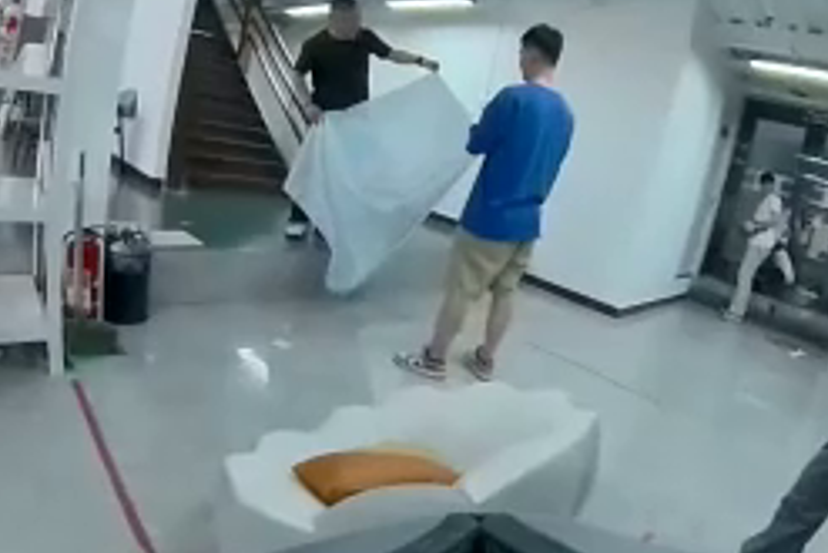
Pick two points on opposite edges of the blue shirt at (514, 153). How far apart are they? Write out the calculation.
Physical span ~ 73.5 cm
Edge pixels: (486, 235), (539, 83)
Span in pixels = sqrt((539 - 486)**2 + (235 - 83)**2) = 161 px
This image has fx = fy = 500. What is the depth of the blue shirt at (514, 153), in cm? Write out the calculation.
Distance = focal length * physical span / span in pixels = 500 * 73.5 / 161 = 228.3 cm
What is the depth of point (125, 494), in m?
1.106
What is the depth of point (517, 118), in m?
2.183
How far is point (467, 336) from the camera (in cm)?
288.4
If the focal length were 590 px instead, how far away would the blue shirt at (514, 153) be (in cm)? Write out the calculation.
Distance = focal length * physical span / span in pixels = 590 * 73.5 / 161 = 269.3 cm
